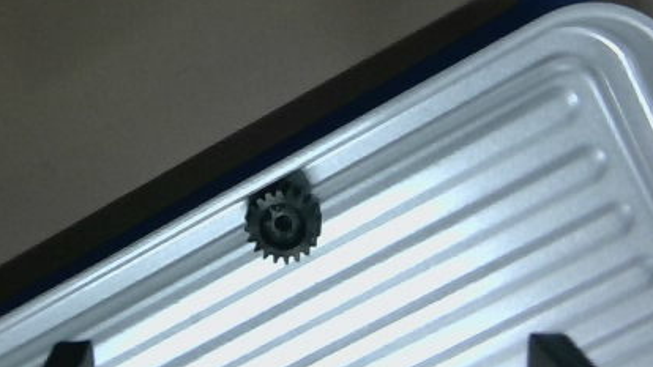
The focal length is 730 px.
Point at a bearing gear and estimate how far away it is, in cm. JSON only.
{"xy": [283, 218], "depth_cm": 21.0}
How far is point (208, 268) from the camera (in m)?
0.222
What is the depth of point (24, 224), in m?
0.222
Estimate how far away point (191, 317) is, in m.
0.226
